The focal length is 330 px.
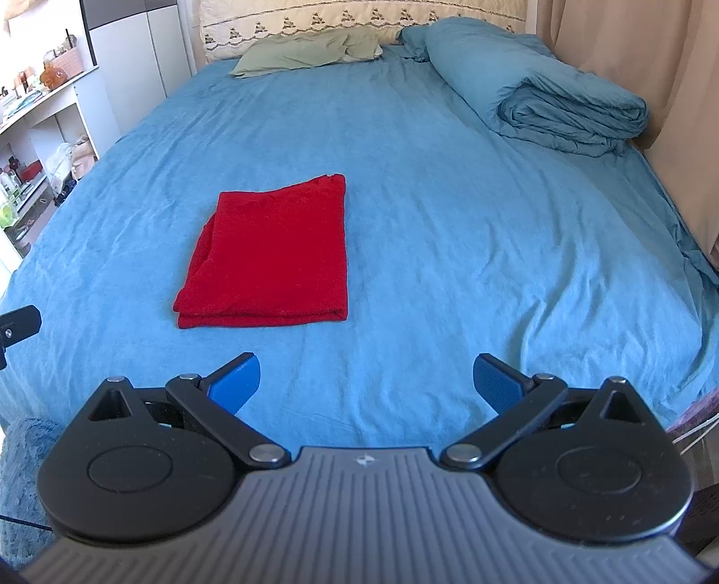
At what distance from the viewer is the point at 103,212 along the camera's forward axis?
1.979ft

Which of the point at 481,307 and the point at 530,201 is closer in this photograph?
the point at 481,307

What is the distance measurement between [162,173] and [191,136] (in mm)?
210

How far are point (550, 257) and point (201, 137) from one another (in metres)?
0.913

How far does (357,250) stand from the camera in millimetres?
472

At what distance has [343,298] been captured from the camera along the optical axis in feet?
1.286

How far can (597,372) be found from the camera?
0.313 meters

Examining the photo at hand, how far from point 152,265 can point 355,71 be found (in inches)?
42.54

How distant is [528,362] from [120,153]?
3.863 ft

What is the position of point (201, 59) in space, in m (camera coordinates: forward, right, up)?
(1.496, -0.988, 1.353)

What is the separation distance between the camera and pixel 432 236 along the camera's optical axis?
48.4cm

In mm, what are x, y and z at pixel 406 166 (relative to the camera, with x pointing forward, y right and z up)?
(622, 80, 229)

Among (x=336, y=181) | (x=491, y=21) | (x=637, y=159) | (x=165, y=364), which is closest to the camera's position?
(x=165, y=364)

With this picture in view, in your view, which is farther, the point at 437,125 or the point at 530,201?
the point at 437,125

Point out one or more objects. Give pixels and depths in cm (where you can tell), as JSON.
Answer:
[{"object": "beige curtain", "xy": [674, 90]}, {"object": "rolled blue duvet", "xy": [561, 94], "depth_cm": 59.5}]

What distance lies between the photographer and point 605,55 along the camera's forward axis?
0.657m

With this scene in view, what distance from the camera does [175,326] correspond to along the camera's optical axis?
393 mm

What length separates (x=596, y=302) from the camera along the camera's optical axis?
0.381 metres
